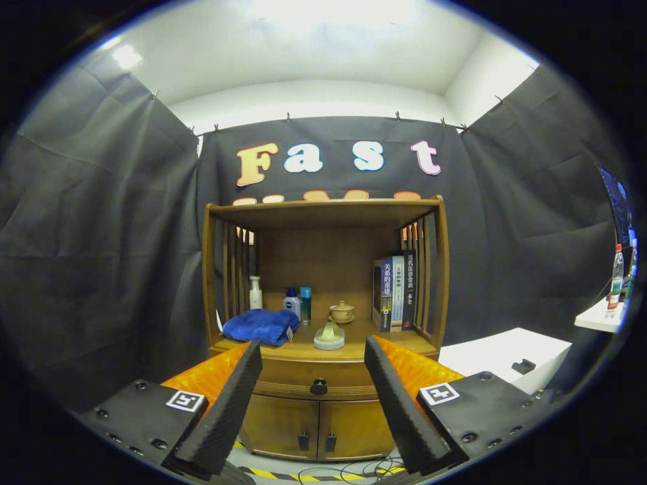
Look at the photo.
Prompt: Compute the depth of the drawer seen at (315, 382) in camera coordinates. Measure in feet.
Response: Roughly 1.4 feet from the viewpoint.

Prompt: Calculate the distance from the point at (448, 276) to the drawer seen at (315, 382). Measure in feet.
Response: About 1.4 feet, straight-line.

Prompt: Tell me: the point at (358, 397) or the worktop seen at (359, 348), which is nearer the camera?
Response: The point at (358, 397), it seems.

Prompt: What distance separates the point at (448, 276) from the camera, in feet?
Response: It's about 1.5 feet away.

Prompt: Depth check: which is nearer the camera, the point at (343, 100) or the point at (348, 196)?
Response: The point at (348, 196) is closer.

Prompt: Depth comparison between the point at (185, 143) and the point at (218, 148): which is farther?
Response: The point at (218, 148) is farther.

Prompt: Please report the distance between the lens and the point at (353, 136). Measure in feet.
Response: The depth is 4.7 feet.

